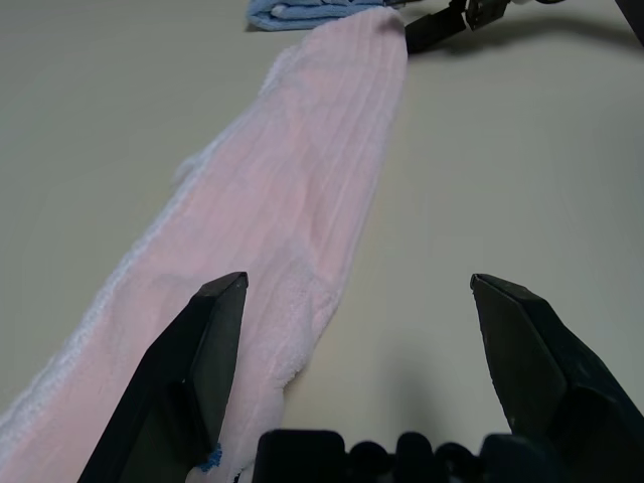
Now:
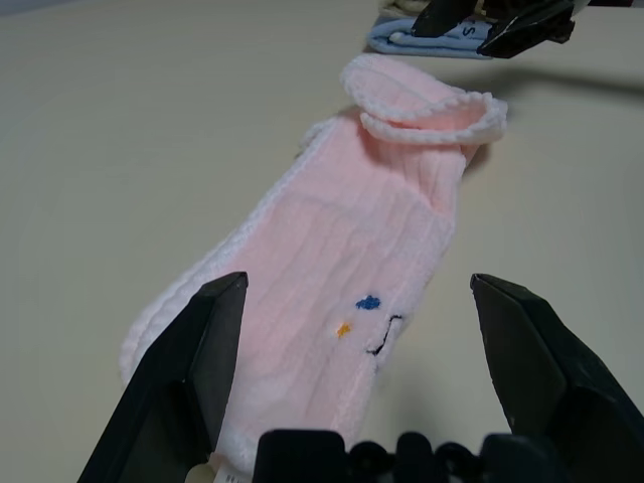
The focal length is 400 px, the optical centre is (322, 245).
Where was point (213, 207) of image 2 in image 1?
[78, 269]
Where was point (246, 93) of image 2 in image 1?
[112, 99]
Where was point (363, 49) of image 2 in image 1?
[246, 29]
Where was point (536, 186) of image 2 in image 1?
[443, 181]
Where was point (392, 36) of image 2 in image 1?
[274, 10]
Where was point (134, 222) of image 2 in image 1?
out of view
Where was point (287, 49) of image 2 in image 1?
[159, 34]
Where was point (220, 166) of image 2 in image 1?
[85, 207]
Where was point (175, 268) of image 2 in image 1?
[32, 368]
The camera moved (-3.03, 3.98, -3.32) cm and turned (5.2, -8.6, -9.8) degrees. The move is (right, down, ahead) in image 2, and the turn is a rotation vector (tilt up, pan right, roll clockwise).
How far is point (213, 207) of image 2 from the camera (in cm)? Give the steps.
Match in image 1: (78, 269)
Lens distortion: small
With the camera's turn undone = (78, 269) rotated by (-5.2, 8.6, 9.8) degrees = (149, 268)
Parallax in x = 149 − 213 = -64 px
Pixels from centre = 149 − 322 = -173 px
Depth = (focal length × move right − pixels from centre × move ahead) / parallax = (400 × (-3.03) − (-173) × (-3.32)) / (-64) = (-1212 − 574.36) / (-64) = -1786.36 / (-64) = 27.9 cm
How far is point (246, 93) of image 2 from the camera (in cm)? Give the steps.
Match in image 1: (112, 99)
Lens distortion: small
With the camera's turn undone = (112, 99) rotated by (-5.2, 8.6, 9.8) degrees = (210, 120)
Parallax in x = 210 − 246 = -36 px
Pixels from centre = 210 − 322 = -112 px
Depth = (focal length × move right − pixels from centre × move ahead) / parallax = (400 × (-3.03) − (-112) × (-3.32)) / (-36) = (-1212 − 371.84) / (-36) = -1583.84 / (-36) = 44.0 cm
